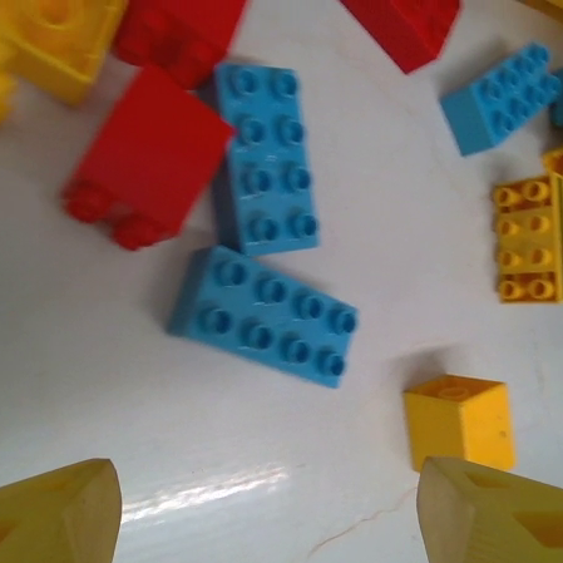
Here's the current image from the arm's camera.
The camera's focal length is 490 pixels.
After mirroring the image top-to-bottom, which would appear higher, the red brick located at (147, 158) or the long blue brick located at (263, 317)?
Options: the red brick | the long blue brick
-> the long blue brick
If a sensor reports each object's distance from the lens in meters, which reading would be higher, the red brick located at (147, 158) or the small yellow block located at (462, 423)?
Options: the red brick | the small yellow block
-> the small yellow block
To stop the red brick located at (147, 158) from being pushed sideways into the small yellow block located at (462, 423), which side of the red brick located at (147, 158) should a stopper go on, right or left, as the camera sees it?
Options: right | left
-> right
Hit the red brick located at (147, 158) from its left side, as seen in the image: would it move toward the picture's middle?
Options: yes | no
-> yes
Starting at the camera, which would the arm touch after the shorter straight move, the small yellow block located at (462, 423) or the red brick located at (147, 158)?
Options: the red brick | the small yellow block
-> the red brick
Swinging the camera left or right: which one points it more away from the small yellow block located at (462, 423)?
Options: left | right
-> left
